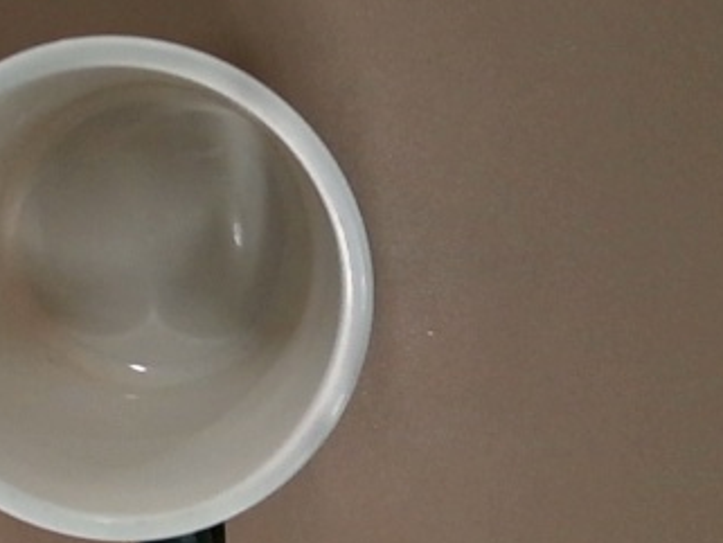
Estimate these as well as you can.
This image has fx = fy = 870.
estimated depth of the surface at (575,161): 25 cm
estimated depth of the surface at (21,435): 18 cm
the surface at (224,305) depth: 24 cm
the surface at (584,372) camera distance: 26 cm
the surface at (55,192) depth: 23 cm
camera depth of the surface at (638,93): 25 cm
